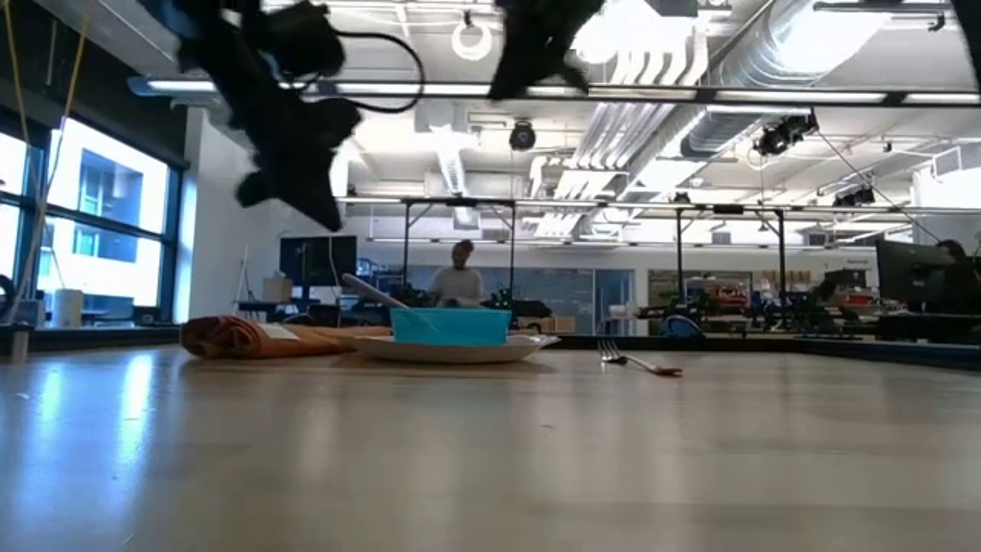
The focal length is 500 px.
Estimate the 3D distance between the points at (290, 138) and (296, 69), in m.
0.108
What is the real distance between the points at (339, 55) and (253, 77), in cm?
9.9
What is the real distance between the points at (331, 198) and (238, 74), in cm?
14.0
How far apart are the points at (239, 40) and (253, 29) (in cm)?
4.3
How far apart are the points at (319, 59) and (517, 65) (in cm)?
20.6
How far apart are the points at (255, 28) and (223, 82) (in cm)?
7.7
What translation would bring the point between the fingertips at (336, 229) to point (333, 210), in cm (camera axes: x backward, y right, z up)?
0.9, 0.0, 1.8
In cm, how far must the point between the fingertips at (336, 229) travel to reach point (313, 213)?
2.7
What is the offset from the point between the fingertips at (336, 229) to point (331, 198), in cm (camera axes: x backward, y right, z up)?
1.0, -0.2, 3.1
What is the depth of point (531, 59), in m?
0.506
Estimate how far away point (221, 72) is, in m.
0.471
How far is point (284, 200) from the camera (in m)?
0.514
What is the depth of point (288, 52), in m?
0.497
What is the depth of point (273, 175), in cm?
50.9
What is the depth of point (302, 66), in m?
0.514
